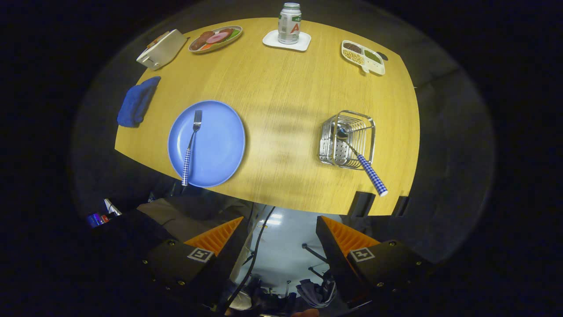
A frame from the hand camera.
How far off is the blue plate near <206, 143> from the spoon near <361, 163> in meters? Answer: 0.321
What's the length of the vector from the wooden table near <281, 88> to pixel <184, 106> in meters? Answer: 0.268
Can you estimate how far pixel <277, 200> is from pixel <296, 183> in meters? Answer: 0.064
